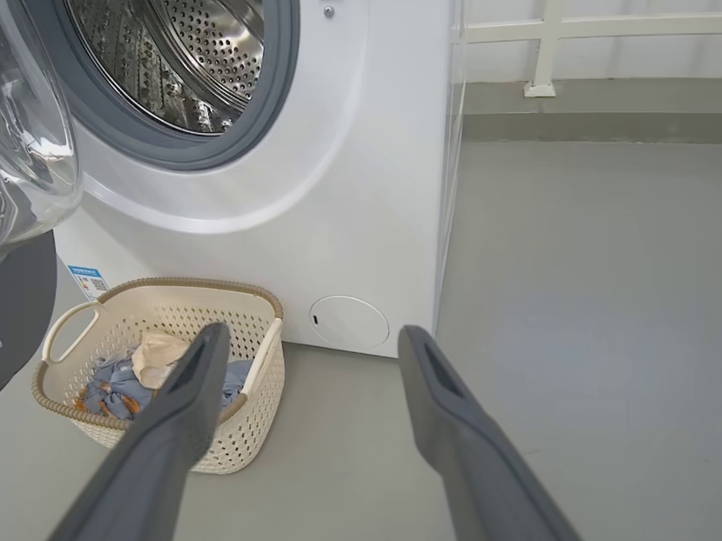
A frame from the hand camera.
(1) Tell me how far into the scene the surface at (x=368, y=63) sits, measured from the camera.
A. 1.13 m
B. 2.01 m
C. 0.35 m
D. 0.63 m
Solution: C. 0.35 m
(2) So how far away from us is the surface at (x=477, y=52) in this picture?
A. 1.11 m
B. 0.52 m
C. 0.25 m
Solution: A. 1.11 m
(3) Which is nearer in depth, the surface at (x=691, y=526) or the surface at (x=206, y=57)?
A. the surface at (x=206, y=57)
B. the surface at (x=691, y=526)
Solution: B. the surface at (x=691, y=526)
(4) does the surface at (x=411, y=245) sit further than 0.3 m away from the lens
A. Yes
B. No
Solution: A. Yes
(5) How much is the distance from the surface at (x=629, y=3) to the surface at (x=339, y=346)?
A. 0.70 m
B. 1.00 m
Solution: B. 1.00 m
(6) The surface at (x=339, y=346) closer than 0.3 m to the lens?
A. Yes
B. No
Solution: B. No
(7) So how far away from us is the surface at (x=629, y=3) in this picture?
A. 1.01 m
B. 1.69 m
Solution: A. 1.01 m
